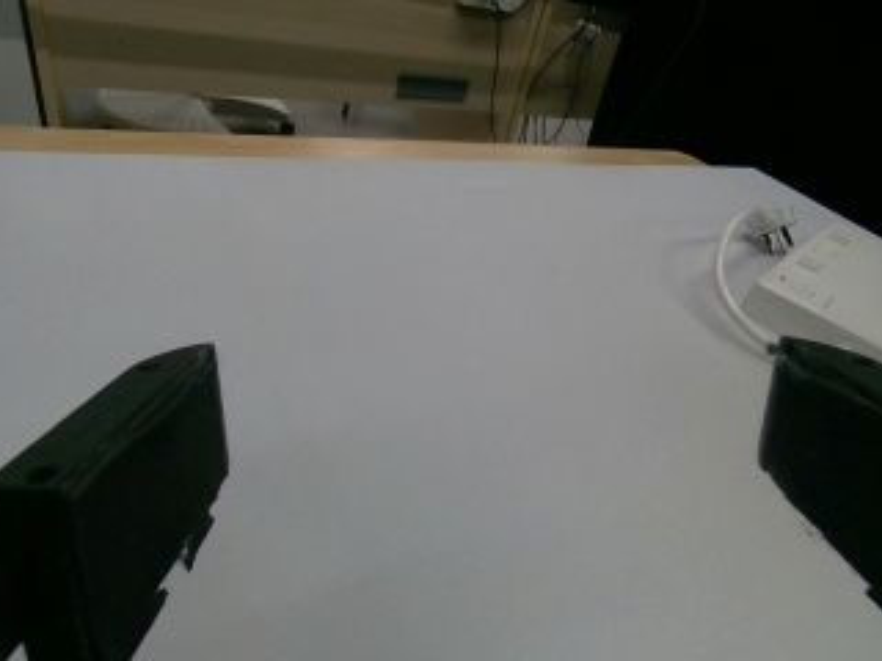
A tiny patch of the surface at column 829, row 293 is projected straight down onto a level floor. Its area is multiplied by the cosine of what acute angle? 1 deg
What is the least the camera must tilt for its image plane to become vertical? 35 deg
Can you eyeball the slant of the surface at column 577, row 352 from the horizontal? 0 deg
